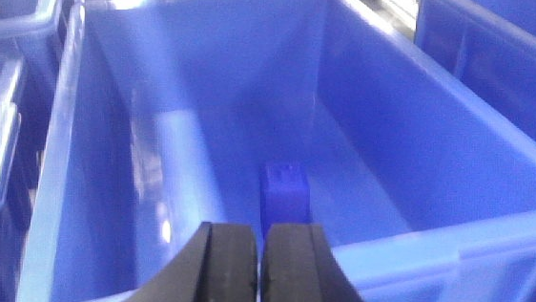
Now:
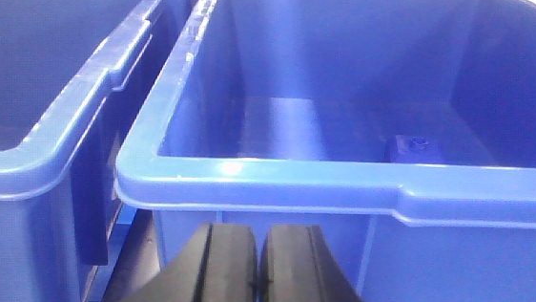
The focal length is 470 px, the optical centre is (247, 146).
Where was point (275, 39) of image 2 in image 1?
[148, 62]
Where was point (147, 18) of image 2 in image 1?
[12, 99]
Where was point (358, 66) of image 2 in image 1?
[231, 74]
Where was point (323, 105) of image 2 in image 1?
[206, 115]
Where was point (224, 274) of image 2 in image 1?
moved
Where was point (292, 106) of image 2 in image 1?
[177, 121]
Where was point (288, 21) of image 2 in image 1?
[158, 43]
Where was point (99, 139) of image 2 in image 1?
out of view
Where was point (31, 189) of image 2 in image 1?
out of view
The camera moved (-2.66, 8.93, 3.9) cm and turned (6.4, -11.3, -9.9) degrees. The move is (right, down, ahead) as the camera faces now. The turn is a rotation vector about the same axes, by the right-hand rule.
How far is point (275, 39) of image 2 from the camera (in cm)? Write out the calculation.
In image 1: (148, 62)
Lens distortion: small
Without the rotation = (148, 62) rotated by (-6.4, 11.3, 9.9) degrees = (253, 109)
Parallax in y = 109 - 39 = 70 px
Pixels from centre = 109 - 146 = -37 px
Depth = (focal length · move down - pixels from centre · move ahead) / parallax = (470 · 8.93 - (-37) · 3.9) / 70 = (4197.1 - (-144.3)) / 70 = 4341.4 / 70 = 62.0 cm
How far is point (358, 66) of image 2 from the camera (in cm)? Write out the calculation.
In image 1: (231, 74)
Lens distortion: small
Without the rotation = (231, 74) rotated by (-6.4, 11.3, 9.9) degrees = (332, 133)
Parallax in y = 133 - 66 = 67 px
Pixels from centre = 133 - 146 = -13 px
Depth = (focal length · move down - pixels from centre · move ahead) / parallax = (470 · 8.93 - (-13) · 3.9) / 67 = (4197.1 - (-50.7)) / 67 = 4247.8 / 67 = 63.4 cm
